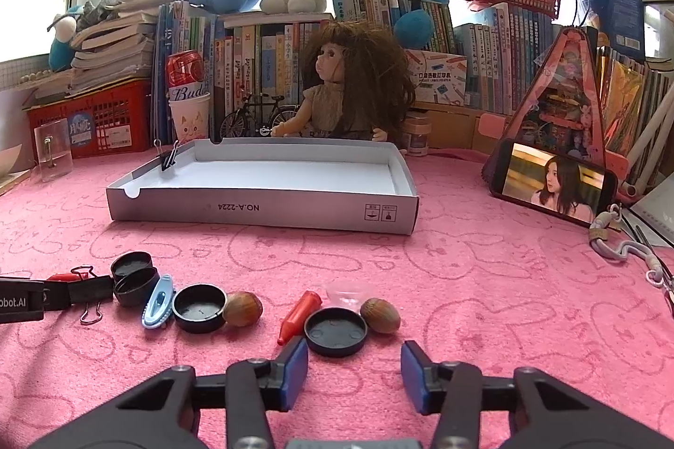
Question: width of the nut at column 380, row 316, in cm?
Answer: approximately 2.4 centimeters

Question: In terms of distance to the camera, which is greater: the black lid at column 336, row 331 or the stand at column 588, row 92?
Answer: the stand

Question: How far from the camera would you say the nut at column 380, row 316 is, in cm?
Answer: approximately 18.8 centimeters

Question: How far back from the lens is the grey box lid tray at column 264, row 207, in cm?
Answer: approximately 28.8 centimeters

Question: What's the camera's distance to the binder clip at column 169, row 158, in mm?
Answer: approximately 397 millimeters

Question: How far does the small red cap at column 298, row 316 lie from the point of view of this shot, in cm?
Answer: approximately 18.9 centimeters

